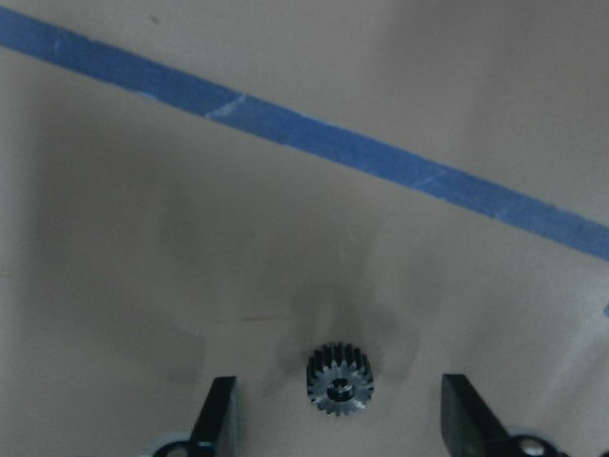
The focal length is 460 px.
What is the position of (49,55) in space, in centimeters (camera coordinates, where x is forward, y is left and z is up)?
(12.6, 7.0, 4.7)

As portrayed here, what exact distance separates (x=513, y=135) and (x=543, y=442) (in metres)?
0.08

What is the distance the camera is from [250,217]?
142 millimetres

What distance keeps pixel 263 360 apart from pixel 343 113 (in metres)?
0.09

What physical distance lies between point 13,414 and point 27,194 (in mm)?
84

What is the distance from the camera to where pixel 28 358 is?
158mm

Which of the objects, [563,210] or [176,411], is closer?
[563,210]

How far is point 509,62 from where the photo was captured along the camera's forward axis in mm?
127

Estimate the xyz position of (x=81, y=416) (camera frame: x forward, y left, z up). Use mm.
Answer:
(166, 80, -68)

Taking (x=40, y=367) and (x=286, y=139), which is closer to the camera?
(x=286, y=139)

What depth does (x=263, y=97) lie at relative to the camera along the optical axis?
130 mm

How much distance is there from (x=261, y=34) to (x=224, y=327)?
9.1 cm

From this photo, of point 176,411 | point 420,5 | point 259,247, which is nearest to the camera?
point 420,5

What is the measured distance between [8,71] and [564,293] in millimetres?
179

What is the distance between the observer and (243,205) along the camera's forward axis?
0.460ft

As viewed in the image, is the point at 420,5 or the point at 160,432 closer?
the point at 420,5

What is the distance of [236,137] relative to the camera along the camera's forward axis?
0.438ft

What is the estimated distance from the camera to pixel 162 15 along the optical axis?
0.403ft

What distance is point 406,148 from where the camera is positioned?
13.5 centimetres

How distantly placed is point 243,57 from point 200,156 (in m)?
0.03

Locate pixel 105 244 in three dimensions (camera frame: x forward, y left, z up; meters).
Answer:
(0.144, 0.062, -0.005)

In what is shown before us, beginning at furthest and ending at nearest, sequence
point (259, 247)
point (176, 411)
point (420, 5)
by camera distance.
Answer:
1. point (176, 411)
2. point (259, 247)
3. point (420, 5)

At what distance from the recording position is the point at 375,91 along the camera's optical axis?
5.09 inches
